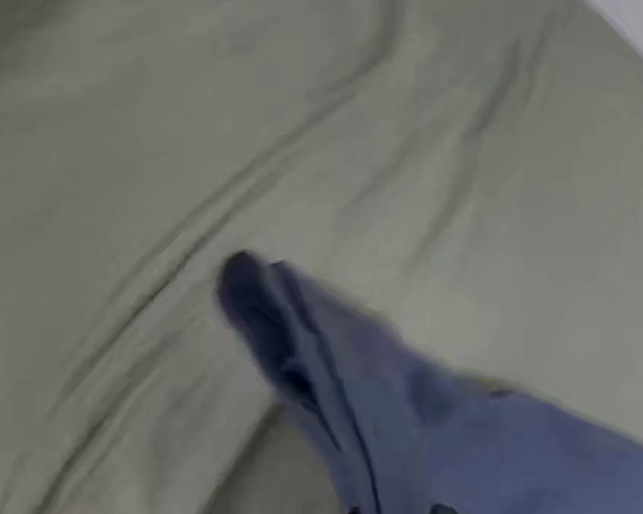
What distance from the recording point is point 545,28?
509 millimetres

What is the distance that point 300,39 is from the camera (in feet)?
0.950

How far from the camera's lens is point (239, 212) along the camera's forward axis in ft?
0.692

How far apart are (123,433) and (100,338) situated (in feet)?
0.129

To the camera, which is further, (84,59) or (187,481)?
(84,59)

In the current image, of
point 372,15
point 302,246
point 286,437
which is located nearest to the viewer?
point 286,437

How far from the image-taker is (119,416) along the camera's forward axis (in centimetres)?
15.2

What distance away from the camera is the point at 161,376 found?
0.165 m

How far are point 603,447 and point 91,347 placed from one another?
28.6cm

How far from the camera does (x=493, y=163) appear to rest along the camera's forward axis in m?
0.301

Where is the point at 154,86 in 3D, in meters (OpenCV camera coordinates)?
(-0.097, -0.099, 0.231)

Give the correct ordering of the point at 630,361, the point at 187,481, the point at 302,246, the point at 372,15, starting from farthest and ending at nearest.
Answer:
the point at 372,15 > the point at 630,361 > the point at 302,246 > the point at 187,481

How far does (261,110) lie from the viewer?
24.6 centimetres

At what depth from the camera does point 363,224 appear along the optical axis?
0.760ft

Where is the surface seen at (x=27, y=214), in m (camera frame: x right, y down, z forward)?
(-0.138, -0.025, 0.176)

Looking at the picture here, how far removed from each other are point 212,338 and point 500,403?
0.148 m

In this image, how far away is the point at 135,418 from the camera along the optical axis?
0.154 metres

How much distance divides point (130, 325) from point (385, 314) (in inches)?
4.69

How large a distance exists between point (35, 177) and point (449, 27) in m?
0.370

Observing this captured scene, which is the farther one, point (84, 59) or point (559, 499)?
point (84, 59)

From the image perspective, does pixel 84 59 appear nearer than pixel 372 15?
Yes

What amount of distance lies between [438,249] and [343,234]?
5.8 centimetres

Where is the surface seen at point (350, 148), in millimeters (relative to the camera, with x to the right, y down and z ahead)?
(16, -65, 255)
